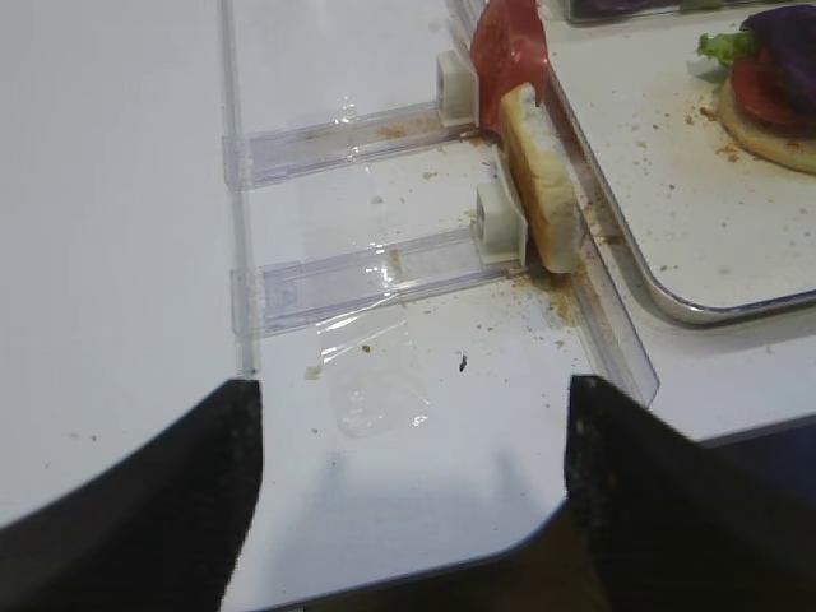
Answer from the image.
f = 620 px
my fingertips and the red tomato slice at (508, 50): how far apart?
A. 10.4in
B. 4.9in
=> A. 10.4in
